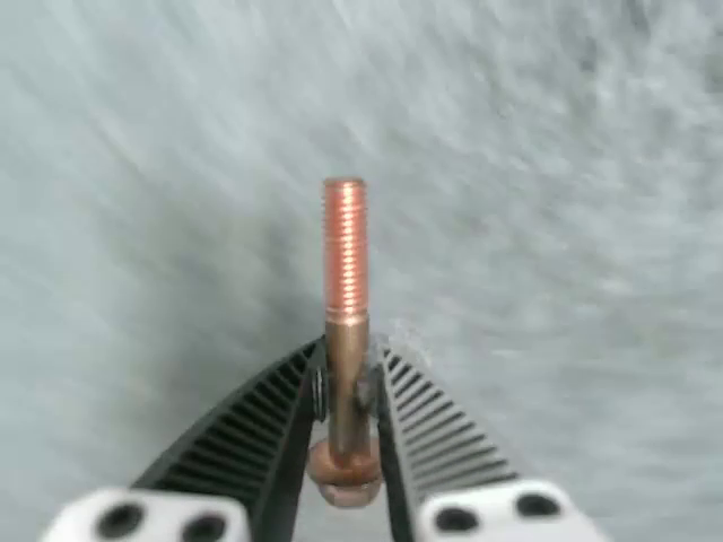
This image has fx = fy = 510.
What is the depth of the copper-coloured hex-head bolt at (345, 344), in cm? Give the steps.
Physical size: about 8.1 cm
Edges: (345, 177), (345, 505)
Size in the image = 505 - 177 = 328 px
Depth = focal length * physical size / size in the image = 510 * 8.1 / 328 = 12.6 cm
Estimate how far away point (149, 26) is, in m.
0.197
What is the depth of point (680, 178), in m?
0.139
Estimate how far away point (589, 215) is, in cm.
14.9
